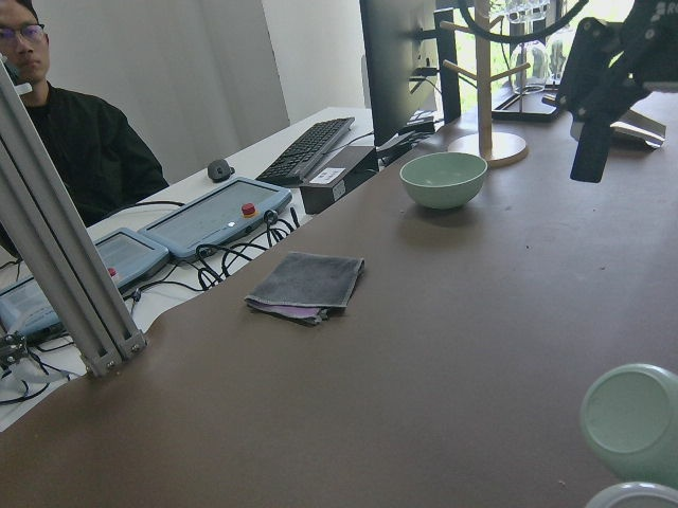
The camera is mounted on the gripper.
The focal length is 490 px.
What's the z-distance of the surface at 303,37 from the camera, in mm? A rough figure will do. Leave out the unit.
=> 2371
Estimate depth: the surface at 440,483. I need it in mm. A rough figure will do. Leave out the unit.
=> 392
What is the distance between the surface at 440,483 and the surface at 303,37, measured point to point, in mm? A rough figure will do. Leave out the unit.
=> 2348
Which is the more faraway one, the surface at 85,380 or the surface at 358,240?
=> surface at 358,240
